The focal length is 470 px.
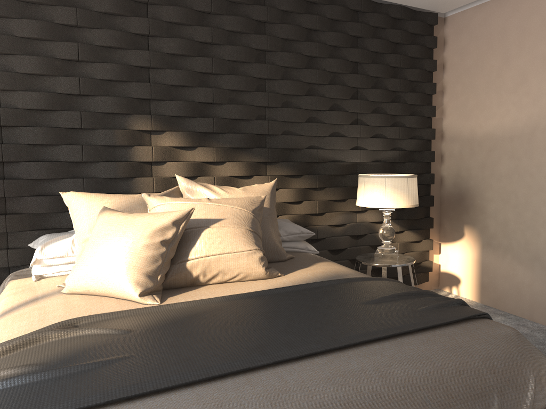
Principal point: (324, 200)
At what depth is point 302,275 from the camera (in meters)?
2.39

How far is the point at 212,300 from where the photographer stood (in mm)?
1885

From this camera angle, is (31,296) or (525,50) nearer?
(31,296)

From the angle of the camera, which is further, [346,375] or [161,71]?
[161,71]

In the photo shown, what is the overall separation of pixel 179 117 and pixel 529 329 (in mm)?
2852

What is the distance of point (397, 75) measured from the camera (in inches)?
156

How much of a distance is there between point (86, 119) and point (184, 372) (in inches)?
81.0

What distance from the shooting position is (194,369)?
132 centimetres

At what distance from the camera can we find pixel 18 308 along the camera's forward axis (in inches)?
77.6

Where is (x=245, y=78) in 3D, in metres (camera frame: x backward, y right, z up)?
(-3.27, -0.55, 0.85)

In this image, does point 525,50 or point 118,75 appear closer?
point 118,75

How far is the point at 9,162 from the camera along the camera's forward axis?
2.66 metres

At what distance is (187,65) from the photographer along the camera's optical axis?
3.10m

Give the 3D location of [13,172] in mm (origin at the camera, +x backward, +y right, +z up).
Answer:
(-2672, -1771, 154)

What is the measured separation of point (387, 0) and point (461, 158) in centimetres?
147

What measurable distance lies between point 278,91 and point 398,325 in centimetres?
222

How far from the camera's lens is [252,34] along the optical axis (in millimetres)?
3291

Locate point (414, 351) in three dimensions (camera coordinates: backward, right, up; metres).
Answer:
(-1.55, 0.30, -0.50)

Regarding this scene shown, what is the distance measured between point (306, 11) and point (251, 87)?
0.75 metres

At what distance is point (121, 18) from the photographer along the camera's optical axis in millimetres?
2884

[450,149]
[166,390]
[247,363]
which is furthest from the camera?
[450,149]

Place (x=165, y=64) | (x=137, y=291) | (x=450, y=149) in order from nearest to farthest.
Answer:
(x=137, y=291) < (x=165, y=64) < (x=450, y=149)

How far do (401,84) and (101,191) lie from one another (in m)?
2.46
